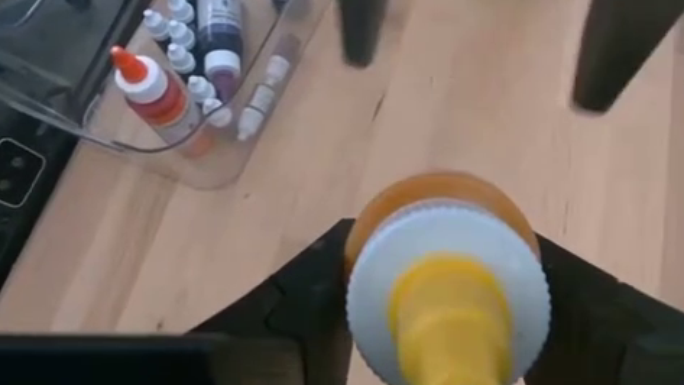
> Give the depth of the point at (219, 2) relative to the camera. Answer in inches.
15.2
> Estimate the camera's range to the point at (368, 106). Answer in inches.
15.4
> I want to know how far the point at (233, 181) is from the camera. Answer in inches.
14.9
> How far away from the viewer does the point at (476, 138) sit? Answer in inches.
14.8
> How far is the point at (46, 100) from where the picture was taken? Answer in inches.
15.6
> Let me know the depth of the point at (506, 45). Answer in inches.
15.7
> Checking: how far is the point at (106, 255) from my camera right now? Answer in inches.
14.5
